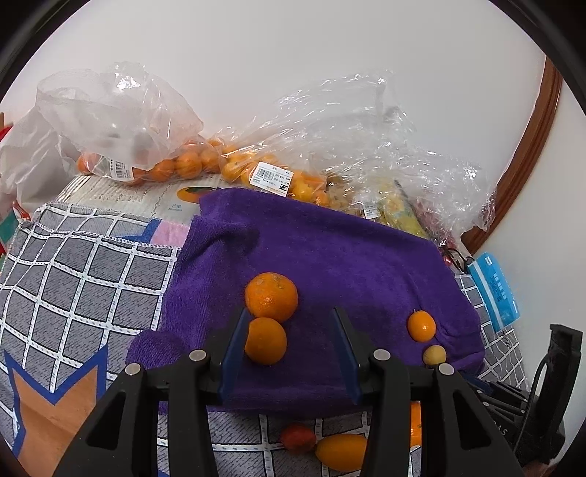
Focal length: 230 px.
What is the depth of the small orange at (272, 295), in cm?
17.6
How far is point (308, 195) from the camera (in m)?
0.302
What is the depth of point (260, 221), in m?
0.249
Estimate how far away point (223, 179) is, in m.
0.313
